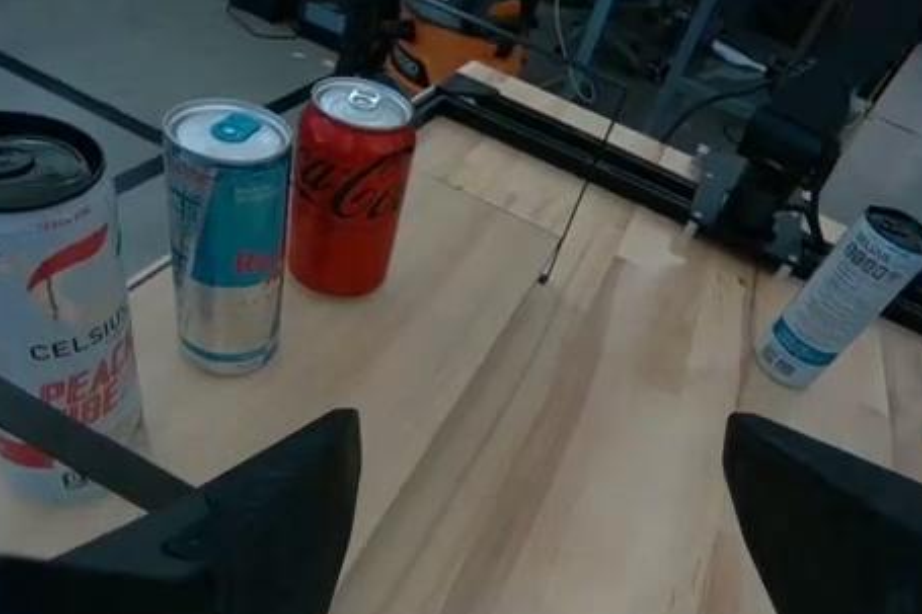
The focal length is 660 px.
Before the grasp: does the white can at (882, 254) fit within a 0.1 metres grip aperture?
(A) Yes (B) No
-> (A)
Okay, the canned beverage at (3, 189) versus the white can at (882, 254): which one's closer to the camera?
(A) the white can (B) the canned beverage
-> (B)
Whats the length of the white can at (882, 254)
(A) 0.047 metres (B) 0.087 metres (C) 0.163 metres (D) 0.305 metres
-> (C)
